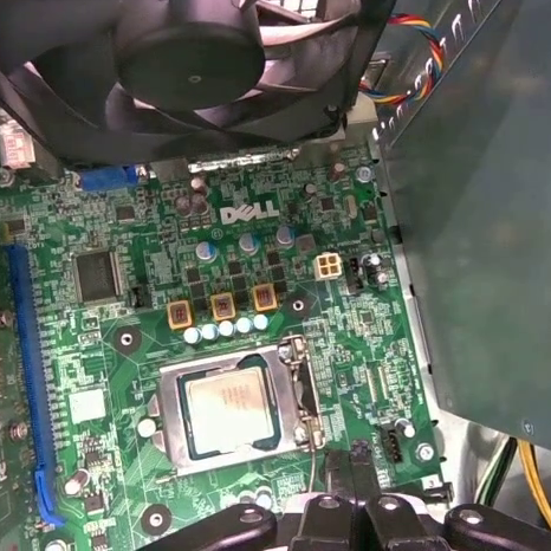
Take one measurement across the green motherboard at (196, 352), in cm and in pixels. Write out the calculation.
Real size ≈ 16.0 cm
Edge pixels: (44, 367), (409, 332)
Size in pixels = √((409 − 44)² + (367 − 332)²) = 367 px
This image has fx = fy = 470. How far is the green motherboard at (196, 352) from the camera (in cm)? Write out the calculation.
Depth = focal length × real size / size in pixels = 470 × 16.0 / 367 = 20.5 cm
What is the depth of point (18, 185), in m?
0.200
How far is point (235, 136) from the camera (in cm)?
16.6
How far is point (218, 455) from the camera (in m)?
0.195
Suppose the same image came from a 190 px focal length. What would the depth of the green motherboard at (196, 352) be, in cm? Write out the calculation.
Depth = focal length × real size / size in pixels = 190 × 16.0 / 367 = 8.3 cm
